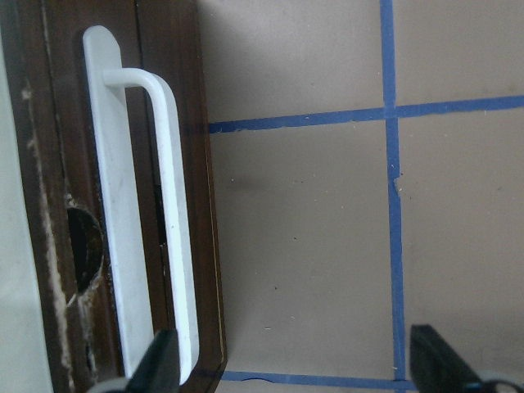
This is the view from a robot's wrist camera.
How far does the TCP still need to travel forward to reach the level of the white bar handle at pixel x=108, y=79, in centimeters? Around 2.9cm
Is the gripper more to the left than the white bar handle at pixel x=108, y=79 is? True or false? False
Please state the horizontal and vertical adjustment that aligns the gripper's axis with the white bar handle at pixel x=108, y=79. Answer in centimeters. Left 8.5cm; up 11.1cm
